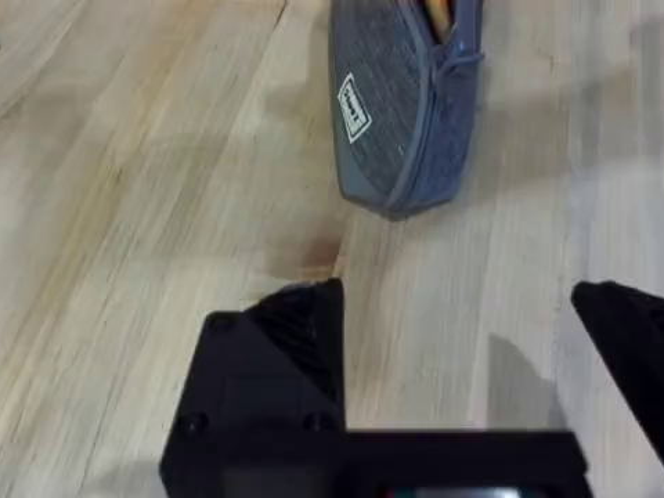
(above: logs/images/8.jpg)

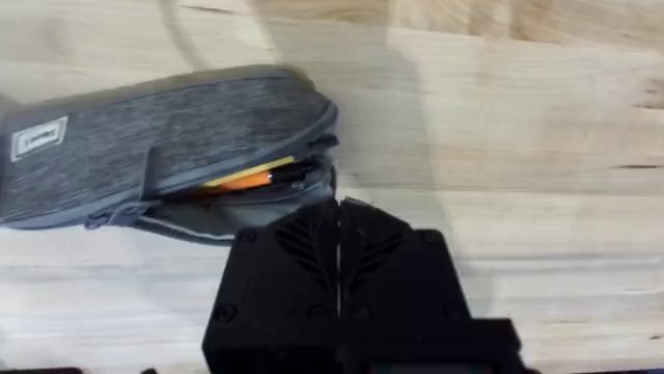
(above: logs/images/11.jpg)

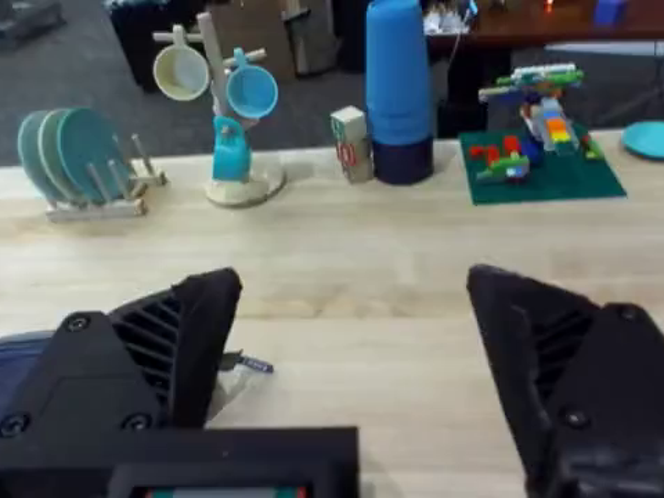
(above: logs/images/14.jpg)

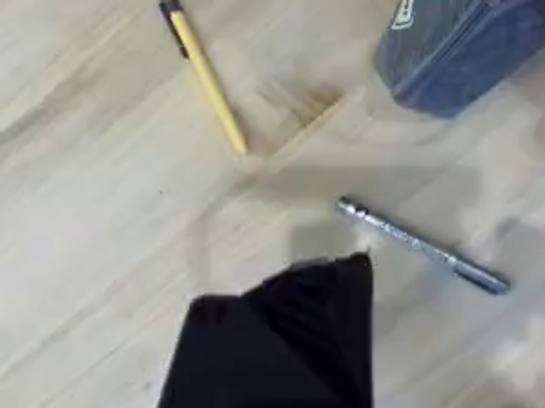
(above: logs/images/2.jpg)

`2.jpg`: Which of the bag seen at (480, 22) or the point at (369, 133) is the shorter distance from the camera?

The bag seen at (480, 22)

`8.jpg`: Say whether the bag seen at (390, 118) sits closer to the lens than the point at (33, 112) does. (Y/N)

Y

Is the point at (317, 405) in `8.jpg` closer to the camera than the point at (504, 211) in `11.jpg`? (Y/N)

Y

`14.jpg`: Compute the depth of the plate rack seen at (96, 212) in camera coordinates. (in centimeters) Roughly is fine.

63 cm

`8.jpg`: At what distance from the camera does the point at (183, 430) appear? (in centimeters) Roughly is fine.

9 cm

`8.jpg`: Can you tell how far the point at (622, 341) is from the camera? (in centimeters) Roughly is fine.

17 cm

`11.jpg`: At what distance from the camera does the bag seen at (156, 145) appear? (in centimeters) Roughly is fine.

22 cm

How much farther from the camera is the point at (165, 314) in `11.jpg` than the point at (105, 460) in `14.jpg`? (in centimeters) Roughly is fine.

29 cm

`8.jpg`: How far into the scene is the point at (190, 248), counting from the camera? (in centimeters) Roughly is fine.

30 cm

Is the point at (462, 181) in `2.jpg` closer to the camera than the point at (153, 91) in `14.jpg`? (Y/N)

Y

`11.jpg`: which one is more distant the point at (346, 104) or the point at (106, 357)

The point at (106, 357)

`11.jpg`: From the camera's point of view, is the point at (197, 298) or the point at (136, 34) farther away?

The point at (197, 298)

